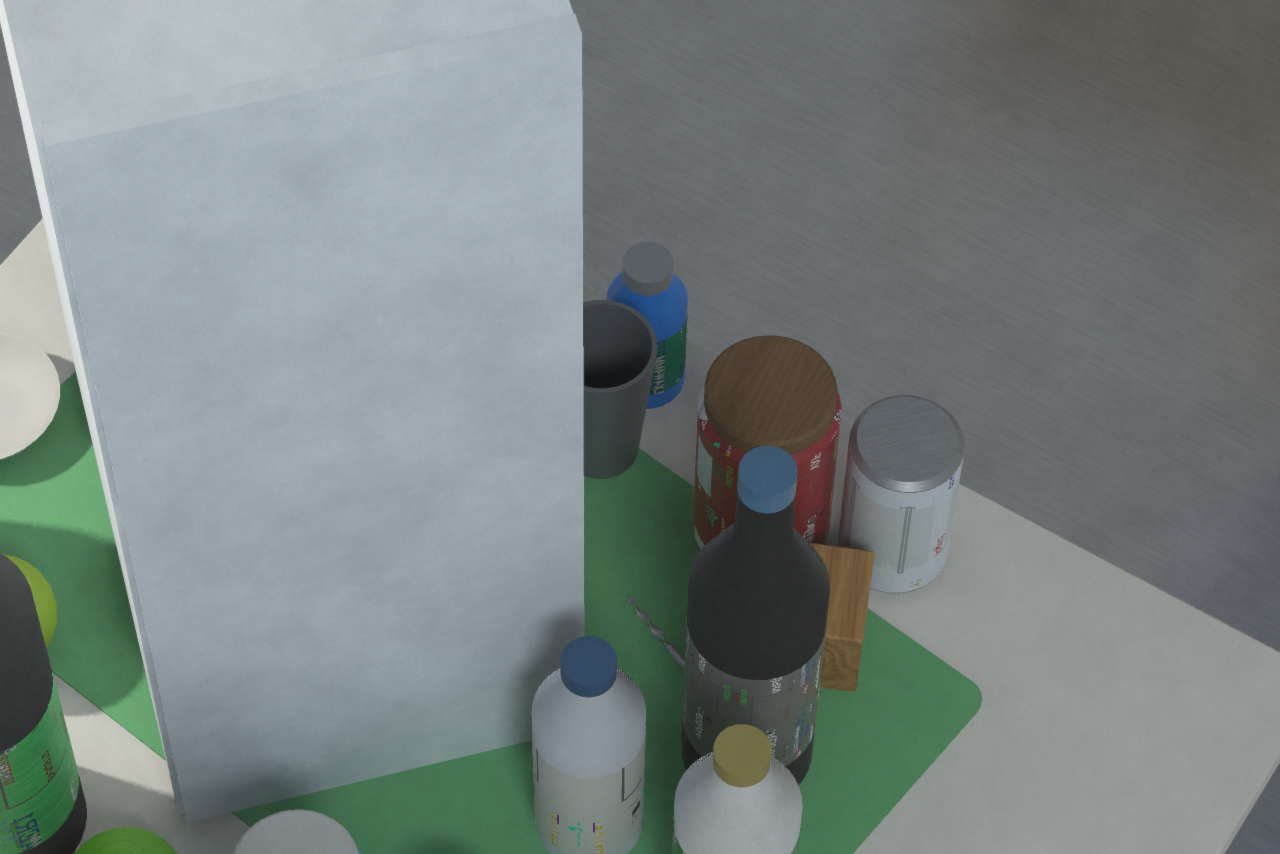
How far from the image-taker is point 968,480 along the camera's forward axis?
3.303m

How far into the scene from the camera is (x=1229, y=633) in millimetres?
2138

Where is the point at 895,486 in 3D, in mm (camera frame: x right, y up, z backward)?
(145, -34, -2050)

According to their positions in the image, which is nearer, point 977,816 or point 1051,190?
point 977,816

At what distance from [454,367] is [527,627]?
0.886ft

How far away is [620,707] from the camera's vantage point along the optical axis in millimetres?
1932

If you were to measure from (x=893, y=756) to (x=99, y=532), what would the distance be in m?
0.493

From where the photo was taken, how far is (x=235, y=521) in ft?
5.943

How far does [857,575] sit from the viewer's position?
2.083 m

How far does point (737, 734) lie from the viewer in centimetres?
186.7

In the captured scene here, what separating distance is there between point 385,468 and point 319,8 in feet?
1.025

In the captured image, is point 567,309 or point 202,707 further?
point 202,707

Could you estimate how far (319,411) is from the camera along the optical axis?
1.750 meters

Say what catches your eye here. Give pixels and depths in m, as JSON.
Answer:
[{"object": "can", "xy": [902, 489], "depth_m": 2.050}, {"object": "bottle", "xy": [588, 753], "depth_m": 1.936}]

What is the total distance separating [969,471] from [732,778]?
1478mm

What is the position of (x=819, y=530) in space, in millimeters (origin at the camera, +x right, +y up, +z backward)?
(106, -61, -2126)

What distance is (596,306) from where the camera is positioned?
2.127m
